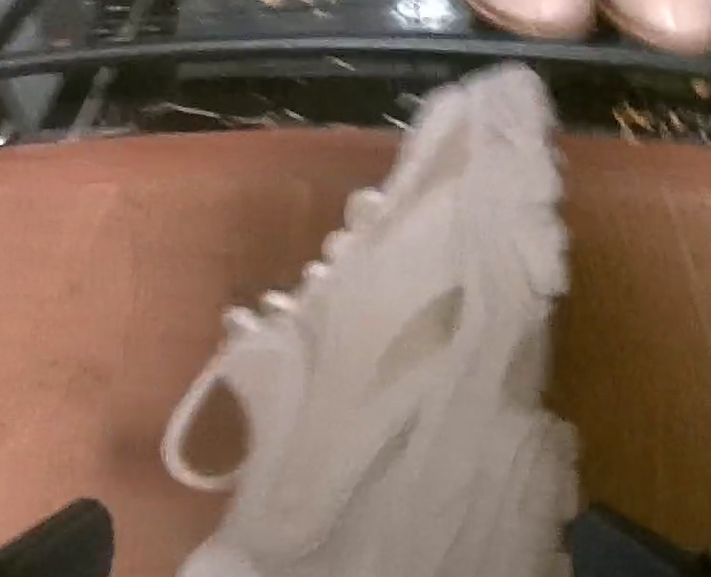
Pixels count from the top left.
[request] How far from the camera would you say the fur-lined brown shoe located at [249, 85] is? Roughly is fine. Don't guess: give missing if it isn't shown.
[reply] missing
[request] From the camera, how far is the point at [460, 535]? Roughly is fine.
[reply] about 0.16 m
